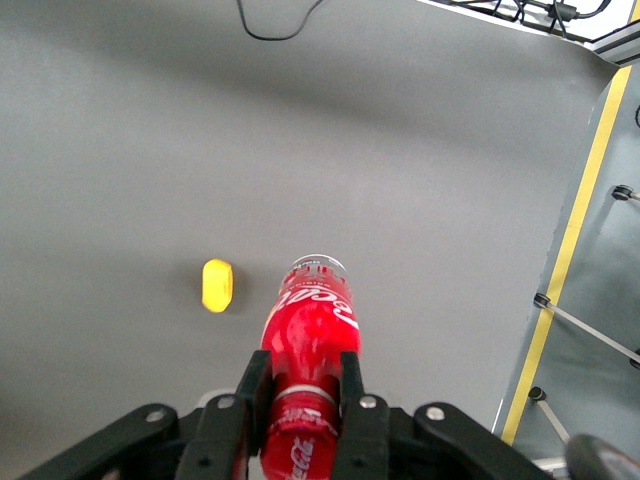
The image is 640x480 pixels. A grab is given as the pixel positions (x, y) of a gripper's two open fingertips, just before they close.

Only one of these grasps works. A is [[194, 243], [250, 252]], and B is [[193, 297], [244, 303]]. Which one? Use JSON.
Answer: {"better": "B", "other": "misses"}

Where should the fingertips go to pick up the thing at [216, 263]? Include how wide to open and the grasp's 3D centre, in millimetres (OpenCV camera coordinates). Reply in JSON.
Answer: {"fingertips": [[200, 282], [239, 284]], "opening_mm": 60, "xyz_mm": [-165, 68, 609]}

